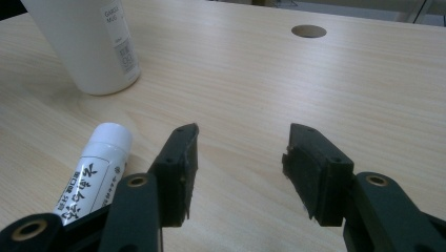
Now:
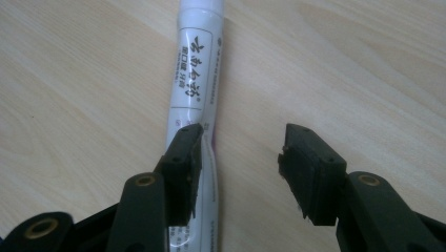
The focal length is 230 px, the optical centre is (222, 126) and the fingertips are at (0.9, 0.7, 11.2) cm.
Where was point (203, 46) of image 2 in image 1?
[96, 171]
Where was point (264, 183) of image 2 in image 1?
out of view
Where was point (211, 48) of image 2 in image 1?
[106, 174]
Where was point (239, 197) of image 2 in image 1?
out of view
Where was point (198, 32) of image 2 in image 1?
[94, 159]
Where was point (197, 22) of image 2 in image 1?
[96, 152]
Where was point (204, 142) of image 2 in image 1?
out of view
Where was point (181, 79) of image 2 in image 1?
[62, 201]
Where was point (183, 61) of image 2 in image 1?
[71, 184]
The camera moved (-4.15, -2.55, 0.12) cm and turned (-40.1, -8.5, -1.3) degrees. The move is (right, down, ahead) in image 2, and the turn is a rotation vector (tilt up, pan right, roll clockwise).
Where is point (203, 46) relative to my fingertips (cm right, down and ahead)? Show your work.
Same point in image 1: (96, 171)
Lens distortion: small
With the camera's turn undone = (96, 171) rotated by (40.1, 8.5, 1.3) degrees = (127, -2)
Disparity in x = 127 − 203 = -76 px
Pixels from centre = 127 − 222 = -95 px
Depth = (focal length × move right − pixels from centre × move ahead) / disparity = (230 × (-4.15) − (-95) × 0.12) / (-76) = (-954.5 − (-11.4)) / (-76) = -943.1 / (-76) = 12.4 cm
Right of the camera = (x − centre x) × depth / focal length = (203 − 222) × 12.4 / 230 = -1.0 cm
Down from the camera = (y − centre y) × depth / focal length = (46 − 126) × 12.4 / 230 = -4.3 cm
Offset = (right, down, depth) − fingertips = (-1.0, -4.3, 12.4) − (0.9, 0.7, 11.2) = (-1.9, -5.0, 1.2) cm
Between the fingers? no
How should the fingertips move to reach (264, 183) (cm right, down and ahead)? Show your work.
Same point in image 1: out of view, so can't triangulate
Estimated depth ≈ 14.3 cm
Right of the camera = (x − centre x) × depth / focal length = (264 − 222) × 14.3 / 230 = 2.6 cm
Down from the camera = (y − centre y) × depth / focal length = (183 − 126) × 14.3 / 230 = 3.5 cm
Offset = (right, down, depth) − fingertips = (2.6, 3.5, 14.3) − (0.9, 0.7, 11.2) = (1.7, 2.8, 3.1) cm
Between the fingers? no
